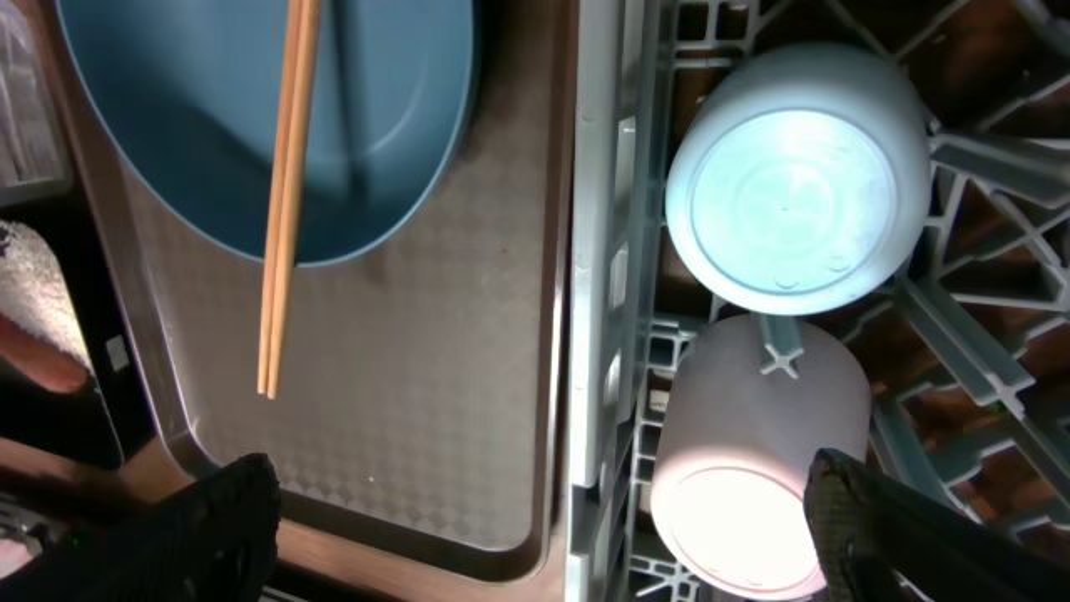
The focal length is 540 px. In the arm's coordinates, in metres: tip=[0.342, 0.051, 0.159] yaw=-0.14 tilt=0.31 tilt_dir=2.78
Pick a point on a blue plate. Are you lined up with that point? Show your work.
Blue plate: at (176, 57)
Where the gripper would land: (604, 333)
Gap right in the image ≈ -0.237 m
Gap up in the image ≈ 0.083 m
Image right, in the arm's axes = (cos(yaw), sin(yaw)) = (cos(-0.14), sin(-0.14)) = (0.990, -0.140)
Image up, in the arm's axes = (-sin(yaw), cos(yaw)) = (0.140, 0.990)
Move = gap right × image right + gap up × image up = -0.237 × (0.990, -0.140) + 0.083 × (0.140, 0.990) = (-0.223, 0.115) m
Target = tip + move = (0.342, 0.051) + (-0.223, 0.115) = (0.119, 0.166) m
Distance to move = √((-0.223)² + 0.115²) = 0.251 m
Lined up (within 0.02 m)? 0.251 ≥ 0.02, so no
